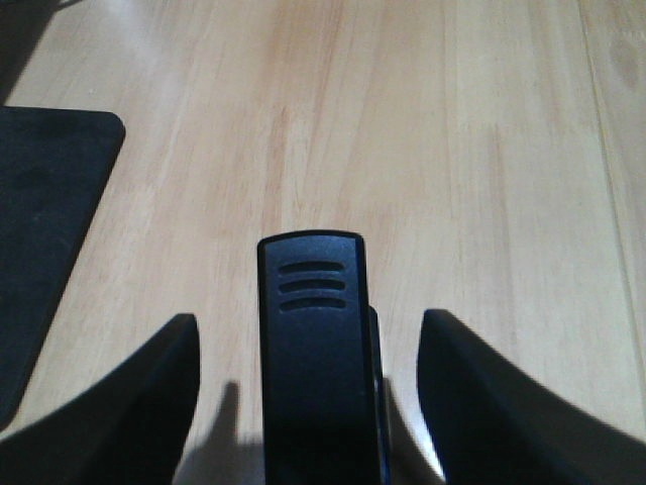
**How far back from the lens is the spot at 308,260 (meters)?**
About 0.140 m from the camera.

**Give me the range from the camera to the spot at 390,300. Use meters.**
Somewhere near 0.220 m.

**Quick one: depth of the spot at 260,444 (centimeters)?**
Around 19.8 cm.

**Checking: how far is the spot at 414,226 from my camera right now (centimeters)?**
Maybe 23.4 cm.

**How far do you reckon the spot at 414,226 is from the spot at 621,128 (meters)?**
roughly 0.114 m

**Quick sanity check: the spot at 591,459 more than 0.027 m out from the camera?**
Yes

